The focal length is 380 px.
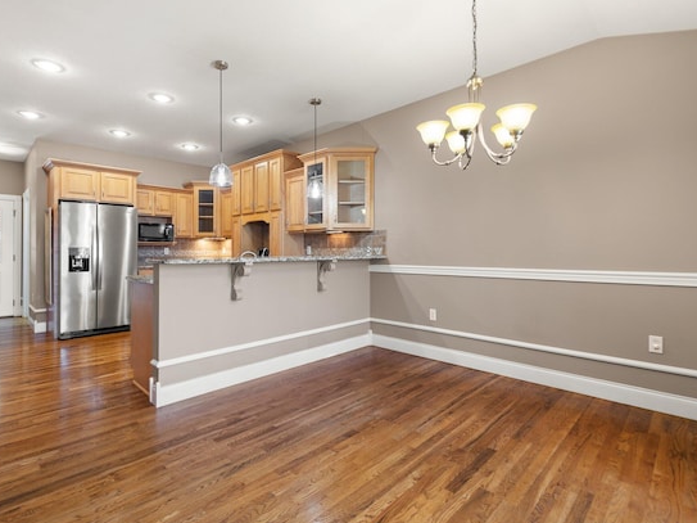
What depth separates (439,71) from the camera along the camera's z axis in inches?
138

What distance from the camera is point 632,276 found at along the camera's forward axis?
2965mm

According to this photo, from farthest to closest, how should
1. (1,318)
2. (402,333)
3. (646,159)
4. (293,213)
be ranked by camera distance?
(1,318) → (293,213) → (402,333) → (646,159)

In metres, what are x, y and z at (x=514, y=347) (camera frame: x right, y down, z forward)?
(1.50, 0.78, 3.55)

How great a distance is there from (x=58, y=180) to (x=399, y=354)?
16.3 feet

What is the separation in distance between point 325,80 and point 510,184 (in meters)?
1.99

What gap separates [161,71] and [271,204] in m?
2.33

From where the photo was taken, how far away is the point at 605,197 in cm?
306

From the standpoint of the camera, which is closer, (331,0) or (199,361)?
(331,0)

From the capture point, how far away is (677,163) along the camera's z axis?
278cm

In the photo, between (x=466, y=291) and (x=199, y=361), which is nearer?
(x=199, y=361)

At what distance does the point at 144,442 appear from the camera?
224 centimetres

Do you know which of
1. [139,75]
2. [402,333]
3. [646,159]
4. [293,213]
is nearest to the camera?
[646,159]

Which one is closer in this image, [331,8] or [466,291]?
[331,8]

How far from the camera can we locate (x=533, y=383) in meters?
3.40

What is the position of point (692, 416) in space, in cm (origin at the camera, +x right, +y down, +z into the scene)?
(235, 106, 273)

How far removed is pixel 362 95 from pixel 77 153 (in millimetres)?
4550

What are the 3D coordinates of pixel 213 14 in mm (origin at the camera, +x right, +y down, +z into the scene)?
(-945, -1722, 2615)

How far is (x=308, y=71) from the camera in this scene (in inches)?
137

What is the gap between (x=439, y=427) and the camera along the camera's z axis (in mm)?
2537

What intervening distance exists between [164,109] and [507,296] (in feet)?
13.8

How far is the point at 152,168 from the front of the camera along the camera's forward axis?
6.42 meters

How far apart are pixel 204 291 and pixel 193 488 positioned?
5.08ft
